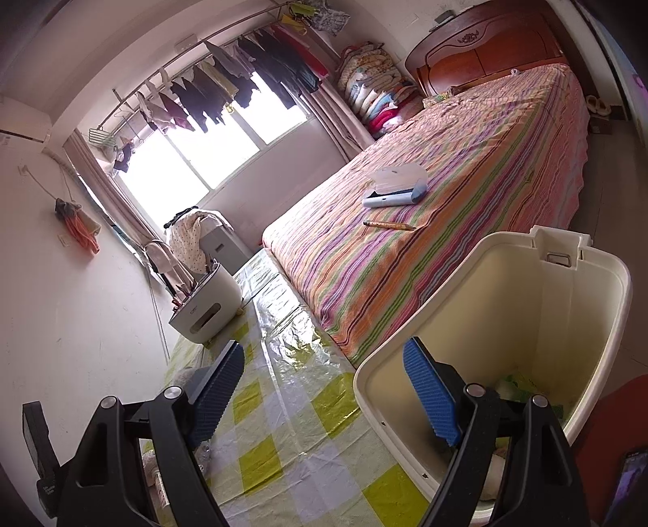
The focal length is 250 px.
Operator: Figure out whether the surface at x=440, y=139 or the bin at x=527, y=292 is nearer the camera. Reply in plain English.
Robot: Checking the bin at x=527, y=292 against the surface at x=440, y=139, the one with less depth is the bin at x=527, y=292.
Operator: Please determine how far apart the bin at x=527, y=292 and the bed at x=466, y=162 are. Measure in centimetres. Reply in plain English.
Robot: Measured point to point, the bin at x=527, y=292 and the bed at x=466, y=162 are 30.3 cm apart.
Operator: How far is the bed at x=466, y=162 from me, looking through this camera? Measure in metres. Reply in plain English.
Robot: The range from the camera to the bed at x=466, y=162 is 0.386 m.
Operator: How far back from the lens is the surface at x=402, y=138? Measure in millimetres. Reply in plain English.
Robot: The z-distance from the camera to the surface at x=402, y=138 is 1074 mm.
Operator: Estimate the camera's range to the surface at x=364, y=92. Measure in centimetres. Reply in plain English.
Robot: The camera sees the surface at x=364, y=92 at a depth of 203.3 cm.
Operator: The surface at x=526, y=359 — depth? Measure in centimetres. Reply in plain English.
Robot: From the lens, the surface at x=526, y=359 is about 24.2 cm away.
